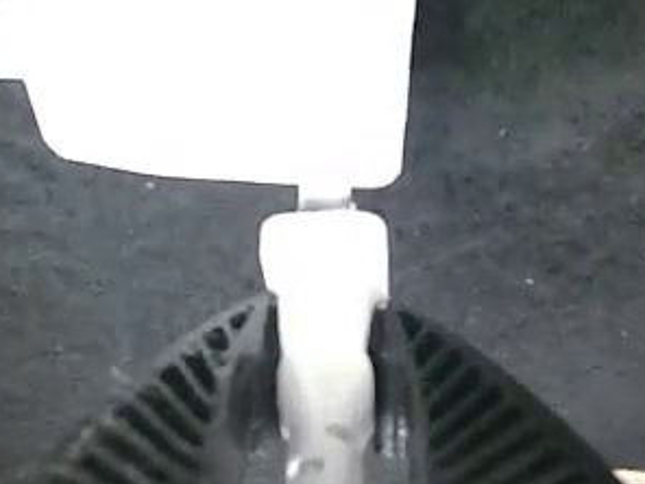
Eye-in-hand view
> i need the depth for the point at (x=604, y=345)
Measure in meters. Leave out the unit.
0.189
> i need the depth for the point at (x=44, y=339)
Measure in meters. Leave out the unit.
0.192
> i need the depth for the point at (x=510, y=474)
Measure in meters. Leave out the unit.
0.099
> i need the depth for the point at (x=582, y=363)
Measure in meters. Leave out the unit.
0.194
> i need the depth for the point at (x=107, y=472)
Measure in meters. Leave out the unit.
0.099
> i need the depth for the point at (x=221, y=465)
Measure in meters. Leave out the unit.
0.104
